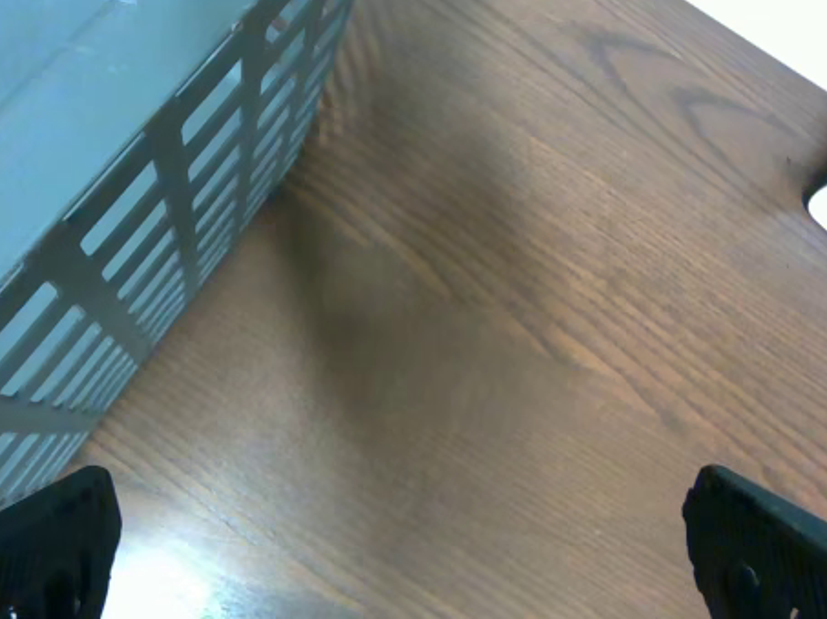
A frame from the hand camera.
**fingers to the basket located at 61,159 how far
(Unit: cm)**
about 8.9 centimeters

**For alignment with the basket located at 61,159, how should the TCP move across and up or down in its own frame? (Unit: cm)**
6.4 centimeters to the left and 4.5 centimeters up

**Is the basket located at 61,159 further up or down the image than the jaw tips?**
up

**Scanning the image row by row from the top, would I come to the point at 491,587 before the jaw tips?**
no

